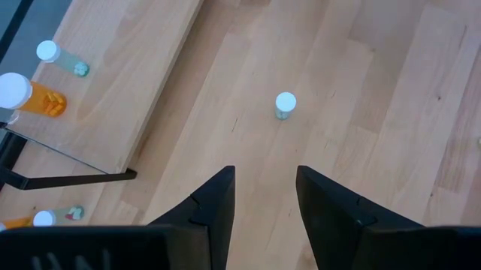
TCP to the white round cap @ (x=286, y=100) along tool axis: 223 mm
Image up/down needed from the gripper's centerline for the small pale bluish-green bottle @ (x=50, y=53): up
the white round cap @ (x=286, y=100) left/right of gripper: right
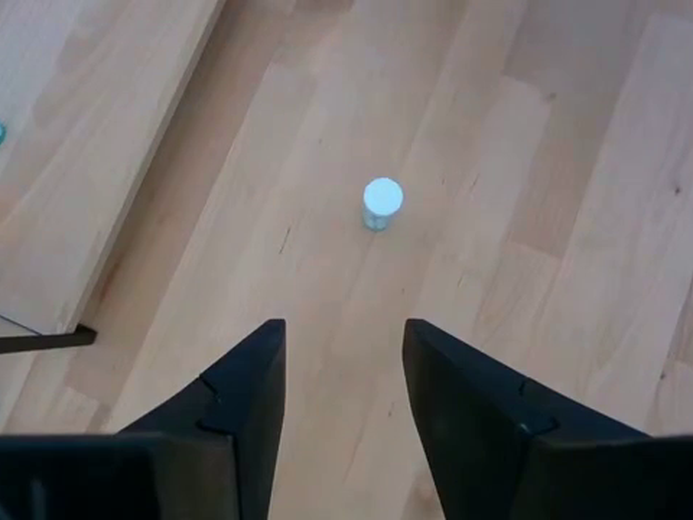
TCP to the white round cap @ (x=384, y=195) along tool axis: 222 mm
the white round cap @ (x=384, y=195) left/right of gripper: right
